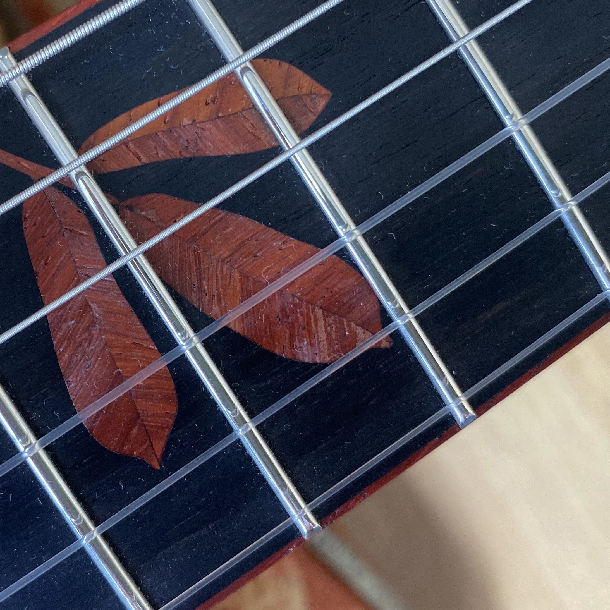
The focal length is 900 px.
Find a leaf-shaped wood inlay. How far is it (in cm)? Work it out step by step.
Pixel: (98, 332)
Endpoints: (39, 194), (156, 467)
Size in the image = sqrt((156 - 39)^2 + (467 - 194)^2) = 297 px
Real size: about 3.0 cm
Depth = focal length * real size / size in the image = 900 * 3.0 / 297 = 9.1 cm
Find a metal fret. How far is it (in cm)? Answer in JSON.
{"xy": [4, 404], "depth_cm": 9.1}
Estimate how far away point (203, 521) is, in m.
0.095
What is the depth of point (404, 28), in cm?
9.4
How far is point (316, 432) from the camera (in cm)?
9.6
